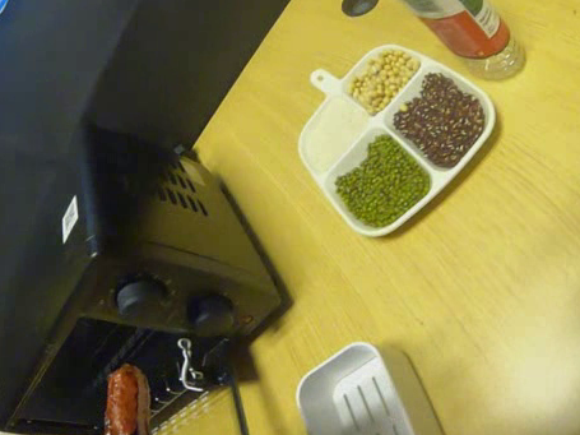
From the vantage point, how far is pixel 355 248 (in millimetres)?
332

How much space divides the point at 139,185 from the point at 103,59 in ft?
0.863

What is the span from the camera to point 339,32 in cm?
41.7

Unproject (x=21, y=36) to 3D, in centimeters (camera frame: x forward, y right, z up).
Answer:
(39.6, -30.4, 28.3)

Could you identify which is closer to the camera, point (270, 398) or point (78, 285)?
point (78, 285)

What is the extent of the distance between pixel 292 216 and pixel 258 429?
22.5 centimetres

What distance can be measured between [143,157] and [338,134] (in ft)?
0.634

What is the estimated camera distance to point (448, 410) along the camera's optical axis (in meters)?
0.223

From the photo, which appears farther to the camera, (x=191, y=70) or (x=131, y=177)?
(x=191, y=70)

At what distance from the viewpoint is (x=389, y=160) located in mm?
314

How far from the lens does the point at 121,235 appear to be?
0.256 metres

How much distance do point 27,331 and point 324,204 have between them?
30.8 centimetres

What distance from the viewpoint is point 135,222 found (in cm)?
27.9

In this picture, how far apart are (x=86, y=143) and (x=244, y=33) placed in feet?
0.972

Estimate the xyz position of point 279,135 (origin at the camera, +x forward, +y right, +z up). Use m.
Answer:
(0.450, -0.006, 0.101)

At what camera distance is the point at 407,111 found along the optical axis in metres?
0.310

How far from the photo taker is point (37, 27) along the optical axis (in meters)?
0.400

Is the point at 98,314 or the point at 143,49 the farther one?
the point at 143,49

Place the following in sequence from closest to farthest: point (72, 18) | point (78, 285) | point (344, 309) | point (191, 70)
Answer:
point (78, 285) → point (344, 309) → point (72, 18) → point (191, 70)

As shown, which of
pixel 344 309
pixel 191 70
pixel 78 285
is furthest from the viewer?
pixel 191 70

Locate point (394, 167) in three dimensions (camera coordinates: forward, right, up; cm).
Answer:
(31.0, 8.3, 4.4)

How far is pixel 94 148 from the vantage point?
1.135ft

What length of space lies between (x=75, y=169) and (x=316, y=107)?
0.819 feet
